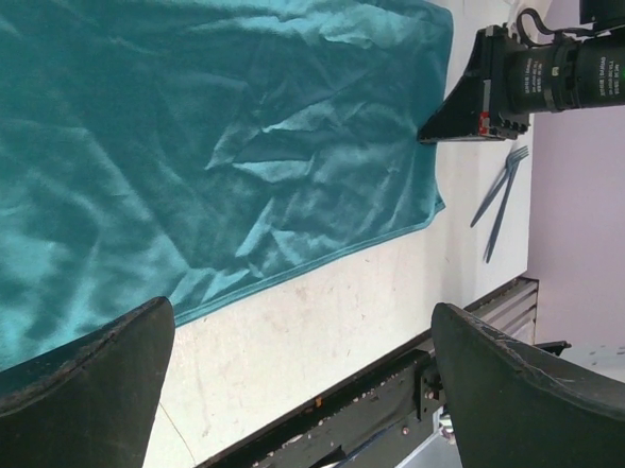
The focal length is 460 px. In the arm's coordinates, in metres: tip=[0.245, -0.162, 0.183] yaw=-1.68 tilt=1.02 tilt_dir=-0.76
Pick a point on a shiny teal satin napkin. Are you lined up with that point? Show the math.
Shiny teal satin napkin: pixel (174, 154)
Where the gripper would land if it went straight down: (96, 259)
Gap right in the image ≈ 0.054 m
Gap up in the image ≈ 0.064 m
Image right, in the arm's axes = (cos(yaw), sin(yaw)) = (cos(-1.68), sin(-1.68)) = (-0.109, -0.994)
Image up, in the arm's axes = (-sin(yaw), cos(yaw)) = (0.994, -0.109)
Move = gap right × image right + gap up × image up = 0.054 × (-0.109, -0.994) + 0.064 × (0.994, -0.109) = (0.058, -0.061) m
Goal = tip + move = (0.245, -0.162) + (0.058, -0.061) = (0.303, -0.223) m
Distance to move = √(0.058² + (-0.061)²) = 0.084 m
Lined up (within 0.02 m)? 0.084 ≥ 0.02, so no
